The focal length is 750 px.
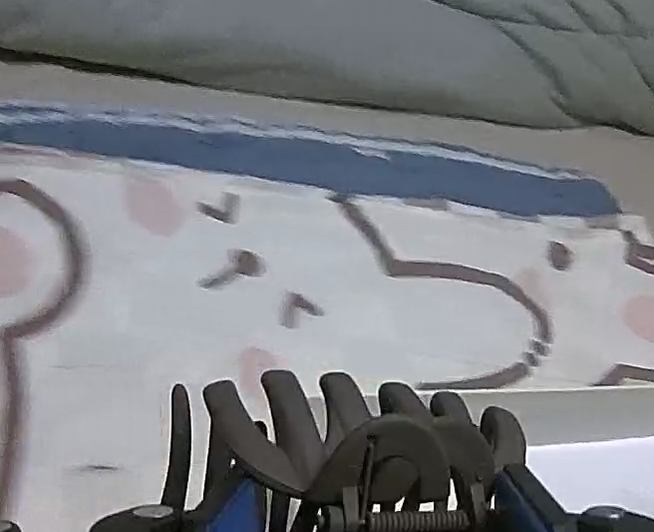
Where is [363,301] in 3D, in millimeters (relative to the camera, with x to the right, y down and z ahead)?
(21, 21, 440)

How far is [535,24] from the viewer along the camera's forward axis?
67.7cm

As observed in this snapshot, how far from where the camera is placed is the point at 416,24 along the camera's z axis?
64.1cm

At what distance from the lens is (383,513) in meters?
0.130

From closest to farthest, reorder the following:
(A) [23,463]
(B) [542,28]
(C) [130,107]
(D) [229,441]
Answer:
1. (D) [229,441]
2. (A) [23,463]
3. (C) [130,107]
4. (B) [542,28]

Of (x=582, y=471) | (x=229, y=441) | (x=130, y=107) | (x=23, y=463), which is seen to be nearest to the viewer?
(x=229, y=441)

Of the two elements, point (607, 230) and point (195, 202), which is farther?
point (607, 230)

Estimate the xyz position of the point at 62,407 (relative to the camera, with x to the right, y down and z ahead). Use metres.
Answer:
(-0.126, 0.066, 0.333)

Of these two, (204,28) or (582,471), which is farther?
(204,28)

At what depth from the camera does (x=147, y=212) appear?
0.420m

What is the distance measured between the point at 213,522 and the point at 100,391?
253 mm

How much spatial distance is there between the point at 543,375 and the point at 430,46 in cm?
33.4

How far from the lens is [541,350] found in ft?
1.501

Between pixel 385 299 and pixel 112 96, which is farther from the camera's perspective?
pixel 112 96

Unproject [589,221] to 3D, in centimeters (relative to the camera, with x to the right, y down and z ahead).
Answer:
(20.1, -3.6, 54.6)

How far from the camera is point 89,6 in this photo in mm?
533

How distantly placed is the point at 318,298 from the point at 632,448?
20.8 cm

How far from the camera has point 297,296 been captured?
1.396 feet

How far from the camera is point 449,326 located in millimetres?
448

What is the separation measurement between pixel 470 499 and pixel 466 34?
591mm

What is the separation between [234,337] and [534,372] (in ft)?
0.612

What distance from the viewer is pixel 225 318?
0.398 meters

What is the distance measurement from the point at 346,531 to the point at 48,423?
239 mm
